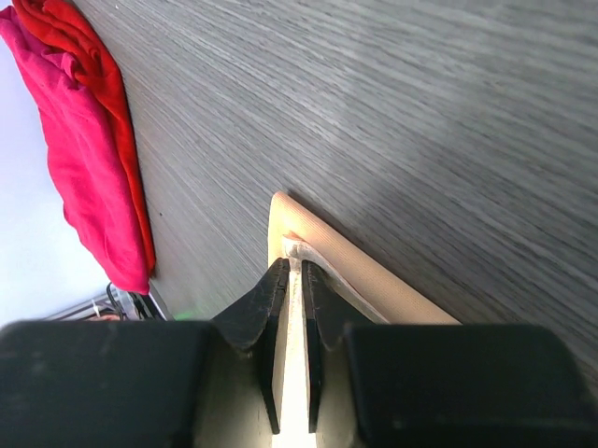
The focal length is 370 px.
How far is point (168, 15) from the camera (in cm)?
17.8
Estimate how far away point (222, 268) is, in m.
0.240
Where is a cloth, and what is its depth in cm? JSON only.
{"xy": [71, 126], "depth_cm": 30.9}
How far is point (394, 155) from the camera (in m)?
0.102
